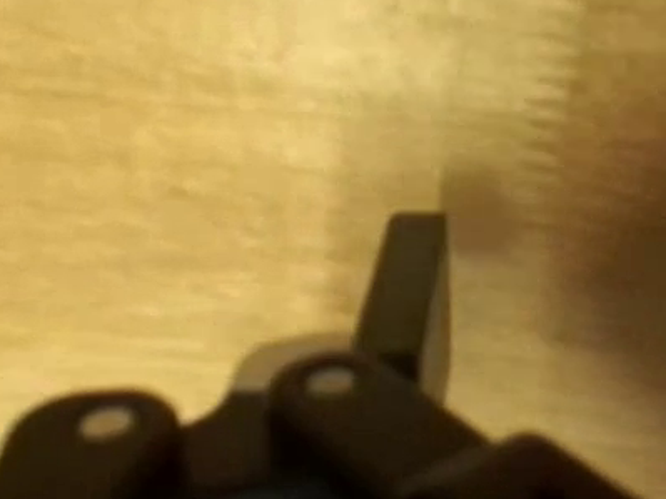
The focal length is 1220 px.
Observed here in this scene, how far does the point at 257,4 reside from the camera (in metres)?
0.173

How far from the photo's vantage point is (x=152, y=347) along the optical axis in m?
0.202

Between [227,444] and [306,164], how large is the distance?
0.231 feet

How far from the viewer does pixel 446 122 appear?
0.172 meters

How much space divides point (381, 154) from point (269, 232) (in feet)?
0.072

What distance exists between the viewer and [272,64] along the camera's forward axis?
0.176m

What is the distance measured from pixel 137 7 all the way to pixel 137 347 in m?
0.055

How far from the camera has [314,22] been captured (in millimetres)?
172

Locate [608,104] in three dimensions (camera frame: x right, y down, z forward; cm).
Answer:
(3.8, -2.0, 16.4)

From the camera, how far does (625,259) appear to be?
0.173 meters

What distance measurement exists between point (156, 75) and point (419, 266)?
0.199 ft

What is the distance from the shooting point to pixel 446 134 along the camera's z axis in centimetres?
17.3

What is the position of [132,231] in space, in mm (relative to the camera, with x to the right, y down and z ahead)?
(-29, -3, 194)

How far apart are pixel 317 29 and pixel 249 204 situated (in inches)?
1.16

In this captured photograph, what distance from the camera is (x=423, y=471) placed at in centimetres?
9.9

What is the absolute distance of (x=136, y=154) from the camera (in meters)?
0.188

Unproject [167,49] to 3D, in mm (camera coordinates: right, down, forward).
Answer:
(-23, -29, 180)

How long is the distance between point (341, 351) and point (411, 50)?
0.063 meters
